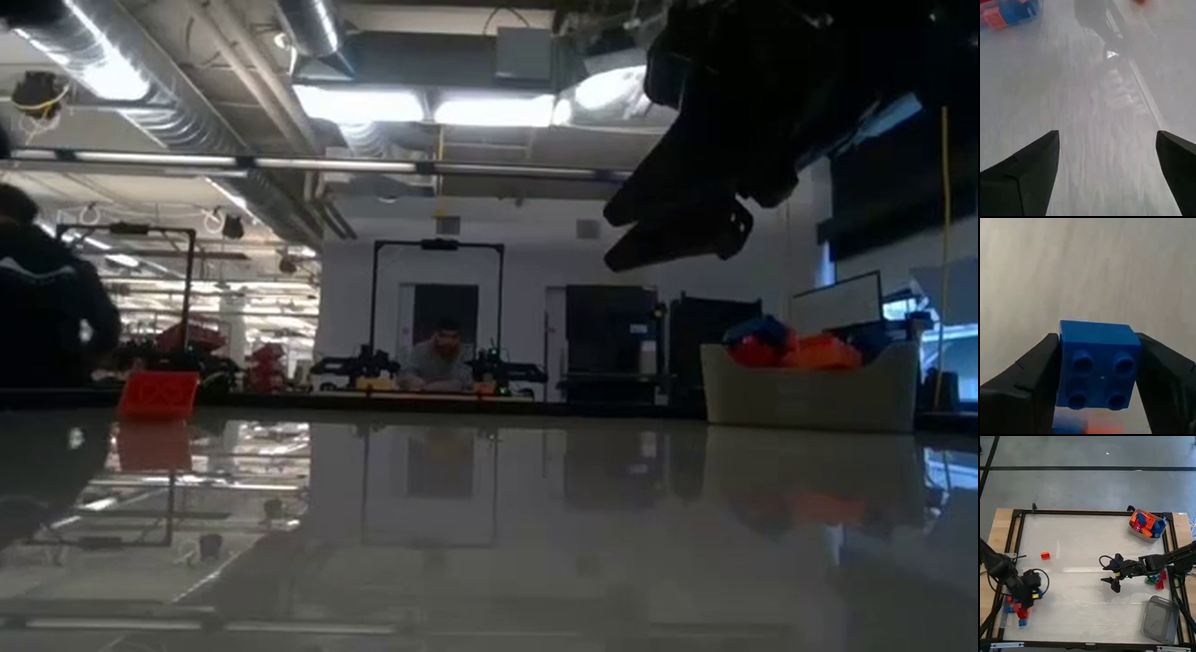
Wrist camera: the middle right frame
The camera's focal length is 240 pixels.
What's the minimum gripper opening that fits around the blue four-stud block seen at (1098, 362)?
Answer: The blue four-stud block seen at (1098, 362) is approximately 2.9 cm in width.
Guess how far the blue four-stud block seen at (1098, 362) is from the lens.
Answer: Relative to the camera, the blue four-stud block seen at (1098, 362) sits at a depth of 8.8 cm.
